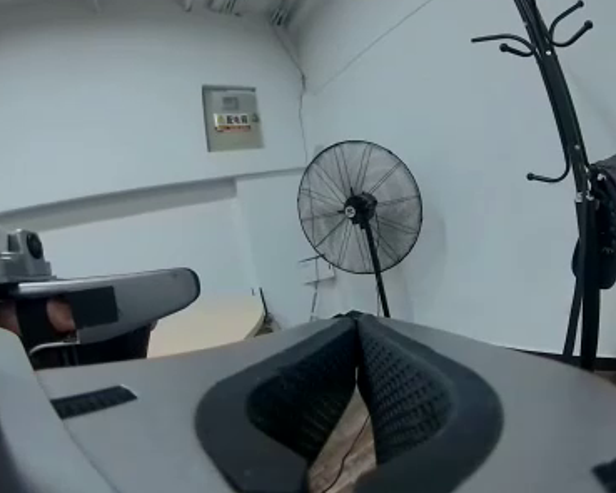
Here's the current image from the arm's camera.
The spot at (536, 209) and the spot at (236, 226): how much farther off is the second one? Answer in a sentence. From the camera, the spot at (236, 226) is more distant than the spot at (536, 209) by 1.25 m.
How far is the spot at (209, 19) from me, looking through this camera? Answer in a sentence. Along the camera's viewing axis, the spot at (209, 19) is 1.75 m out.
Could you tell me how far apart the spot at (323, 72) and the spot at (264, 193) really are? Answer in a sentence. In the real scene, the spot at (323, 72) and the spot at (264, 193) are separated by 1.21 m, point to point.
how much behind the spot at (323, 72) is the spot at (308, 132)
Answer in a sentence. The front-to-back separation from the spot at (323, 72) back to the spot at (308, 132) is 0.33 m.
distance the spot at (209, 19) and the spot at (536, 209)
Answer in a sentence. Going straight from the spot at (209, 19) to the spot at (536, 209) covers 2.96 m.
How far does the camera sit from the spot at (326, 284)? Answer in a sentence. Measured from the camera, the spot at (326, 284) is 2.47 m away.
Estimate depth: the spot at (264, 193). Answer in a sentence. Along the camera's viewing axis, the spot at (264, 193) is 2.18 m out.
